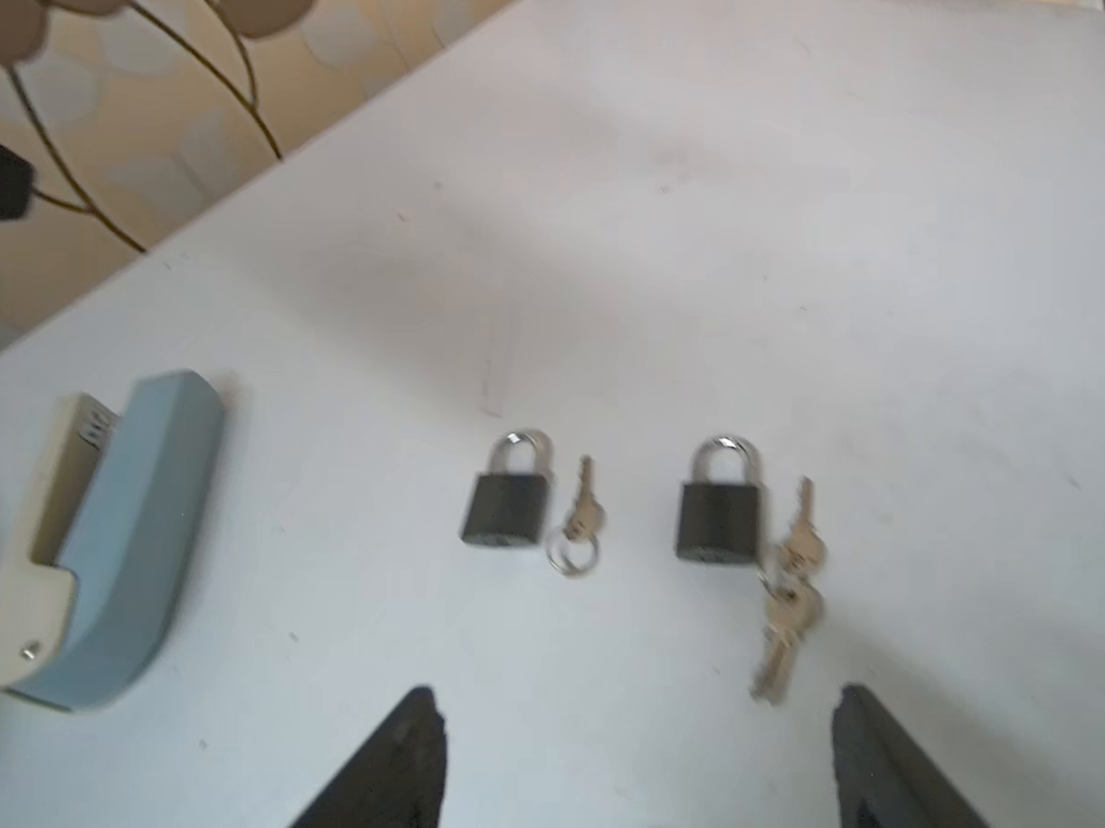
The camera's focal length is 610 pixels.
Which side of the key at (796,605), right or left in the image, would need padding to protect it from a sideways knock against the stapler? left
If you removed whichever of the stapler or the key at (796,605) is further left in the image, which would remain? the key
